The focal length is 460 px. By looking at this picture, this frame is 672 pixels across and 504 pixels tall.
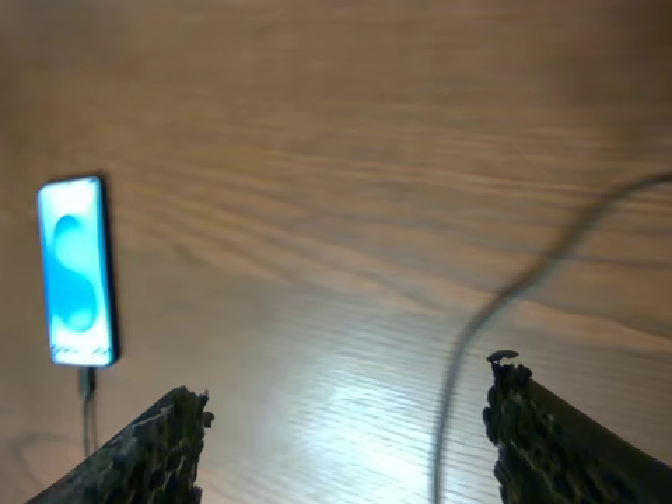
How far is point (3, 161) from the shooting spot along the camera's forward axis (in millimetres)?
413

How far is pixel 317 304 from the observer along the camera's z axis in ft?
1.02

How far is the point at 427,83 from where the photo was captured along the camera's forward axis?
27.8 centimetres

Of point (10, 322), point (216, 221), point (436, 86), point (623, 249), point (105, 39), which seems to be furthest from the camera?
point (10, 322)

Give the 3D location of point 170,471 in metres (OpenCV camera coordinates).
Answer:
(-0.029, 0.038, 0.078)

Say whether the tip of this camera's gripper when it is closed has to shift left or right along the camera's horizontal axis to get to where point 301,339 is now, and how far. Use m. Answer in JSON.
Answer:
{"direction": "left", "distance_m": 0.022}

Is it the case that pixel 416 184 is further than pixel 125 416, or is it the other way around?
pixel 125 416

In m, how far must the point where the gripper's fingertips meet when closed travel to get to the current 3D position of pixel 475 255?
0.20

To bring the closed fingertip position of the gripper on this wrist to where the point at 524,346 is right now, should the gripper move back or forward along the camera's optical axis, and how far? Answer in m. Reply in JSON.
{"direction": "forward", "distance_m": 0.173}

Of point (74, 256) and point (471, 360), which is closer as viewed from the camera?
point (471, 360)

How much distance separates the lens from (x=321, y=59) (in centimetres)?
30.0

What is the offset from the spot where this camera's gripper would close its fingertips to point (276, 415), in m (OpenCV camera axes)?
(-0.041, 0.083, 0.232)

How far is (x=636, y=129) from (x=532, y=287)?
10.0 cm

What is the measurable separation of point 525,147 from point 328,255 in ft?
0.45

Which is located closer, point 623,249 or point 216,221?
point 623,249

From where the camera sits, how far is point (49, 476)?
415 mm

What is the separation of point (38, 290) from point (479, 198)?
0.39 meters

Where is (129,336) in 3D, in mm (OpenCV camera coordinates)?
(-170, 70, 371)

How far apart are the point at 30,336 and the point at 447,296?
0.38 m

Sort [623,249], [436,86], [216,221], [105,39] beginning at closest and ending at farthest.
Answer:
1. [623,249]
2. [436,86]
3. [216,221]
4. [105,39]

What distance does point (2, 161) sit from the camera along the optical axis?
0.41 m

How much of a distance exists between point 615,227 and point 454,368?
12.1cm

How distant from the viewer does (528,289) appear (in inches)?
10.44

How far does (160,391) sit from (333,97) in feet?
0.87

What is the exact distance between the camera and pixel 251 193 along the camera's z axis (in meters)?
0.32

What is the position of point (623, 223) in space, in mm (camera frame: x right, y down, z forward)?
(156, -16, 247)

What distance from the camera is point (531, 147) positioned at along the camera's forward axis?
10.26 inches
